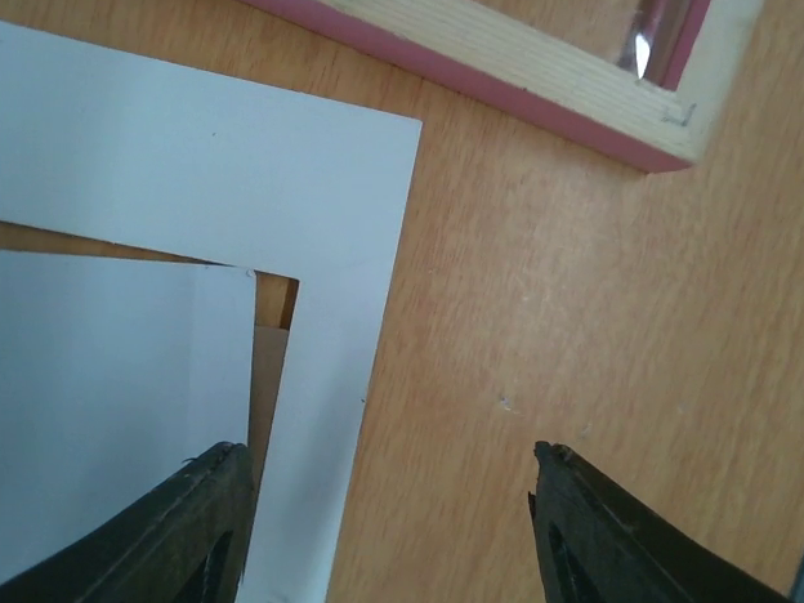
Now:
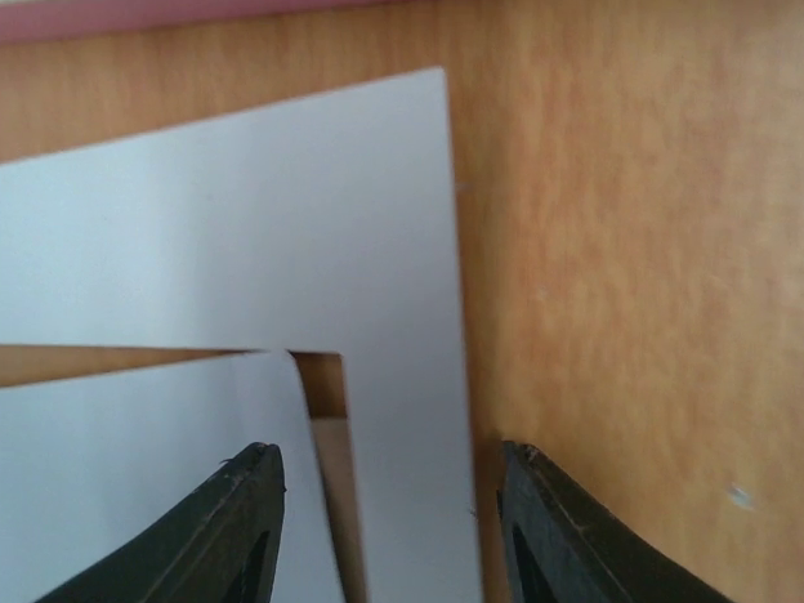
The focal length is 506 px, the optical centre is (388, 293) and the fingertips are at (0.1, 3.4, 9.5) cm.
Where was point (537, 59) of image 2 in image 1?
[467, 139]
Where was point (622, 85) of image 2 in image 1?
[504, 170]
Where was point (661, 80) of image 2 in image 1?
[521, 174]
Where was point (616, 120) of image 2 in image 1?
[496, 187]
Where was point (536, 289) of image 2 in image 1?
[432, 266]
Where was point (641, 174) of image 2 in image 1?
[500, 219]
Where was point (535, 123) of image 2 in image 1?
[457, 173]
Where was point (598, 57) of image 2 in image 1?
[497, 150]
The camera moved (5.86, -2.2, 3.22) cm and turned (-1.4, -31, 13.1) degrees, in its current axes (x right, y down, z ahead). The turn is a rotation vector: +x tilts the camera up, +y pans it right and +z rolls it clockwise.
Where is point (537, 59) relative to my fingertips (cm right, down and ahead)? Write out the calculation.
In image 1: (467, 139)
Lens distortion: small
Without the rotation = (467, 139) rotated by (1.4, 31, -13.1) degrees = (754, 28)
Parallax in x = 754 - 537 = 217 px
Pixels from centre = 754 - 388 = 366 px
Depth = (focal length * move right - pixels from centre * move ahead) / parallax = (506 * 5.86 - 366 * 3.22) / 217 = (2965.16 - 1178.52) / 217 = 1786.64 / 217 = 8.2 cm
Right of the camera = (x - centre x) * depth / focal length = (537 - 388) * 8.2 / 506 = 2.4 cm
Down from the camera = (y - centre y) * depth / focal length = (59 - 293) * 8.2 / 506 = -3.8 cm
Offset = (right, down, depth) - fingertips = (2.4, -3.8, 8.2) - (0.1, 3.4, 9.5) = (2.3, -7.2, -1.3) cm
Between the fingers? no
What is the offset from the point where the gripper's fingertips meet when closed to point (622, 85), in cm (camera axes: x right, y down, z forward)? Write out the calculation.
In image 1: (504, 170)
Lens distortion: small
Without the rotation = (504, 170) rotated by (1.4, 31, -13.1) degrees = (824, 44)
Parallax in x = 824 - 622 = 202 px
Pixels from centre = 824 - 388 = 436 px
Depth = (focal length * move right - pixels from centre * move ahead) / parallax = (506 * 5.86 - 436 * 3.22) / 202 = (2965.16 - 1403.92) / 202 = 1561.24 / 202 = 7.7 cm
Right of the camera = (x - centre x) * depth / focal length = (622 - 388) * 7.7 / 506 = 3.6 cm
Down from the camera = (y - centre y) * depth / focal length = (85 - 293) * 7.7 / 506 = -3.2 cm
Offset = (right, down, depth) - fingertips = (3.6, -3.2, 7.7) - (0.1, 3.4, 9.5) = (3.5, -6.6, -1.8) cm
Between the fingers? no
